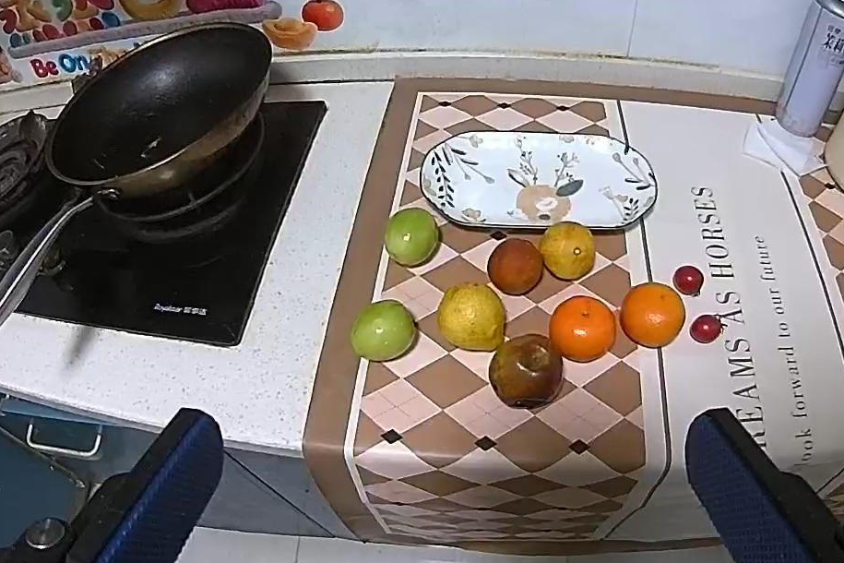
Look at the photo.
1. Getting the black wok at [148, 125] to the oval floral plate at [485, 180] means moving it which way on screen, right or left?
right
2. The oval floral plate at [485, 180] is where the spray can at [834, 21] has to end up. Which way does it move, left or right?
left
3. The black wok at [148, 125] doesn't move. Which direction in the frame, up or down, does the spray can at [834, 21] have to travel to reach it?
down
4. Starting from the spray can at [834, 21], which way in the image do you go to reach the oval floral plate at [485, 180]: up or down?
down
